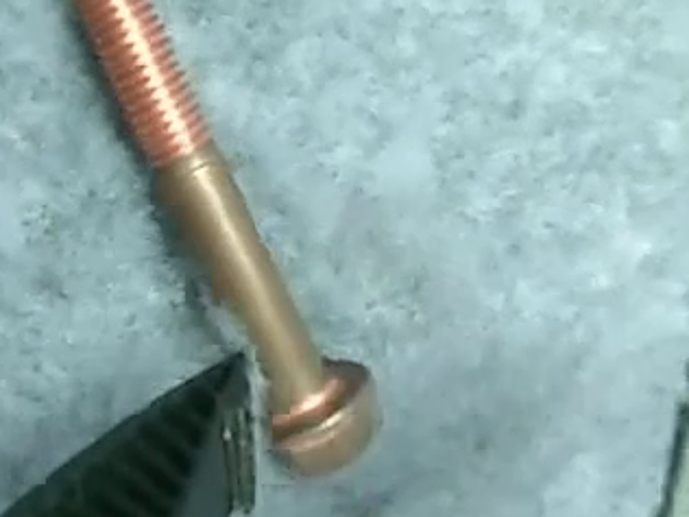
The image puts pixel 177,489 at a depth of 10.7 centimetres.
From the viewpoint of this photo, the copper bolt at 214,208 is 12.8 centimetres away.
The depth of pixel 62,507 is 10.0 centimetres.
